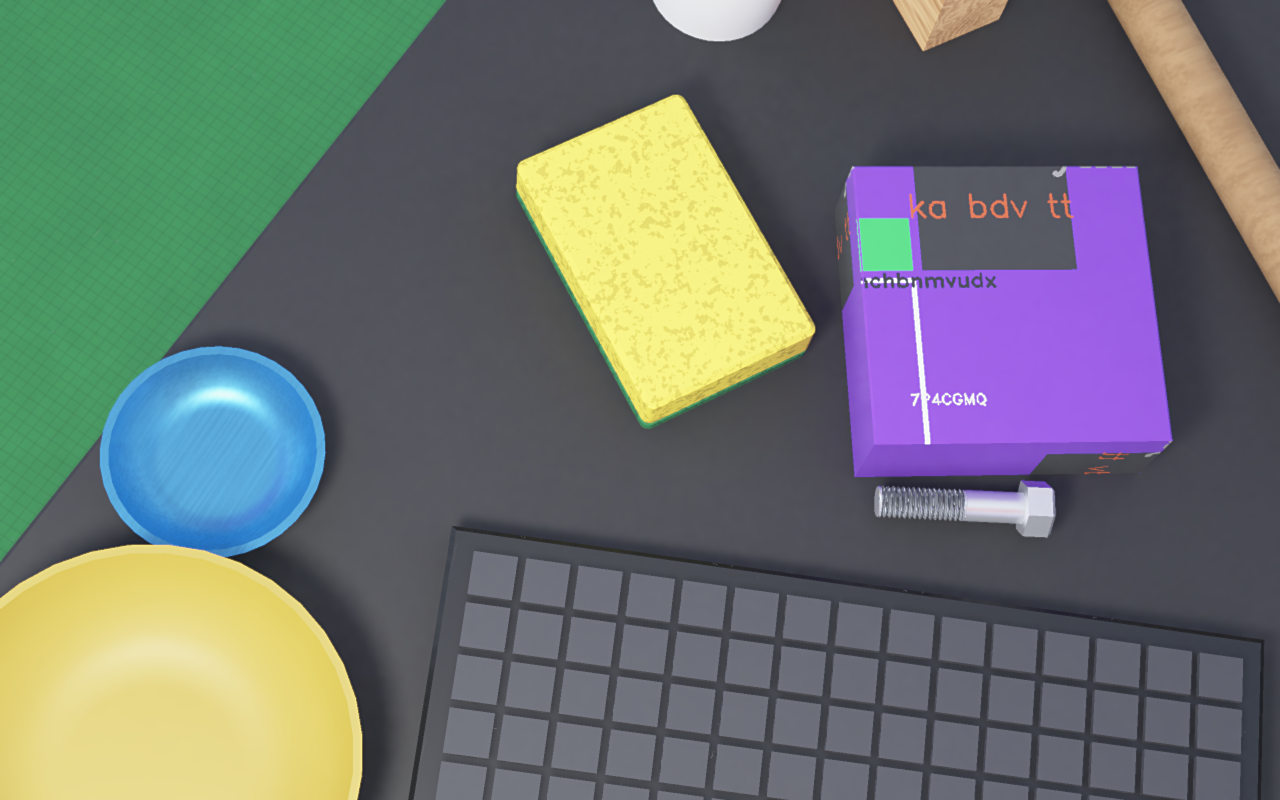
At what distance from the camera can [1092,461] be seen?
2.538 ft

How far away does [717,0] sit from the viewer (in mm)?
800

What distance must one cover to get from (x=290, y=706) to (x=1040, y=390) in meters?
0.292

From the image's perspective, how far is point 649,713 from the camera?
729 mm

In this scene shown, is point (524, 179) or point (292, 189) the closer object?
point (524, 179)

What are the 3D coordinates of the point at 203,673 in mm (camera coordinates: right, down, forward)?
(-155, 97, 734)

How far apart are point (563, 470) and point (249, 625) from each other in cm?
12.9

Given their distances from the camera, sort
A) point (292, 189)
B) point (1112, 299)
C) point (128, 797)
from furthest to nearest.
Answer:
point (292, 189)
point (1112, 299)
point (128, 797)

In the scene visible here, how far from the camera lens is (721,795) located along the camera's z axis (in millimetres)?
725

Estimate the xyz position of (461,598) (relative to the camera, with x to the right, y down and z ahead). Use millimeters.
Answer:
(-64, 71, 740)

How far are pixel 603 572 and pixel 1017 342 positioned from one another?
0.174 meters

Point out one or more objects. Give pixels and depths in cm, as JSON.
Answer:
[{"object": "sponge", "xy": [663, 260], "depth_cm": 77.6}, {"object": "box", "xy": [999, 321], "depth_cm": 76.2}]

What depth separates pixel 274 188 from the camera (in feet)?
5.413

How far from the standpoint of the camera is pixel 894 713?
739 mm

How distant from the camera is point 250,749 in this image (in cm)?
72.7

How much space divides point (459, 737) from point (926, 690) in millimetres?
167

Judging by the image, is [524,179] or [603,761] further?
[524,179]

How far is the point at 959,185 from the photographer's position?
779mm
